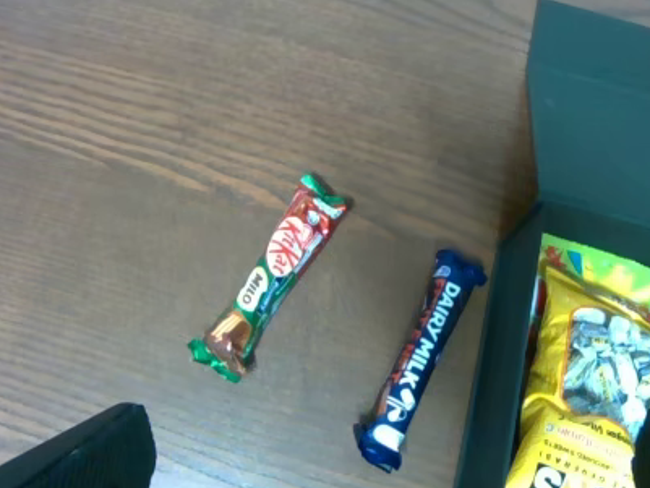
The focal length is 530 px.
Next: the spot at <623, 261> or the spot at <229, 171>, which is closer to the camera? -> the spot at <623, 261>
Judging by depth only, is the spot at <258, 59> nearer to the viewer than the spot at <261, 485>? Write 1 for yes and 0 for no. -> 0
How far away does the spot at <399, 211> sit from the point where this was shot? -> 38.0 centimeters
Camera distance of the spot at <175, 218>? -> 38.0 centimeters
